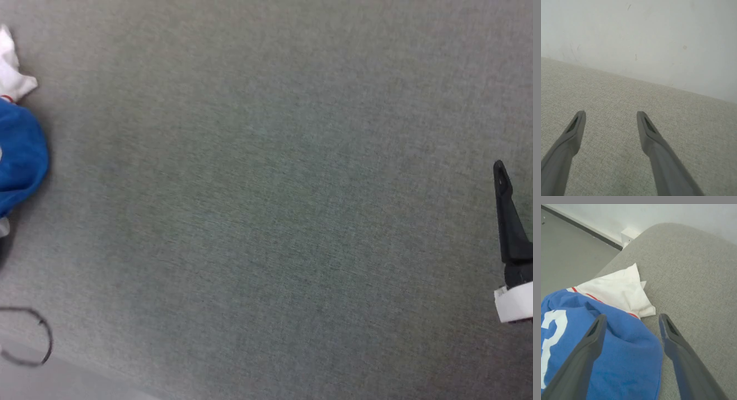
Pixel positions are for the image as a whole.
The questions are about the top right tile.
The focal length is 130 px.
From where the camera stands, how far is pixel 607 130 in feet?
0.544

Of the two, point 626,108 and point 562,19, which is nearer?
point 626,108

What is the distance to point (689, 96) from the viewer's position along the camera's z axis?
0.864 feet

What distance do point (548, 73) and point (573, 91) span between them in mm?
108

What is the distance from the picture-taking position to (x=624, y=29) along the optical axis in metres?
0.371

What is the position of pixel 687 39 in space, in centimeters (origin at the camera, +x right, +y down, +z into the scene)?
(11.2, -13.9, 34.1)

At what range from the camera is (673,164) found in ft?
0.222

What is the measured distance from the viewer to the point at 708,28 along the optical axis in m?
0.316

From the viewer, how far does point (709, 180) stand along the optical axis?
139mm

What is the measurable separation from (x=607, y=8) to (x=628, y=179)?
15.65 inches

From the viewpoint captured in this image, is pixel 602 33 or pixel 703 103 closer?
pixel 703 103

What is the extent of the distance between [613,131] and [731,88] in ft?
1.110

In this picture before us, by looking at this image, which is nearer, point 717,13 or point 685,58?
point 717,13

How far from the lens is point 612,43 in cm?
40.8

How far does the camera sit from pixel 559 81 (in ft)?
0.809

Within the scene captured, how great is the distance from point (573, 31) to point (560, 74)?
0.240 meters

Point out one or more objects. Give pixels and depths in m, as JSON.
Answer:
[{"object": "pale wall", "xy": [655, 35], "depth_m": 0.357}]

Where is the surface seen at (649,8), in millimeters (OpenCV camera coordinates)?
(24, -214, 325)
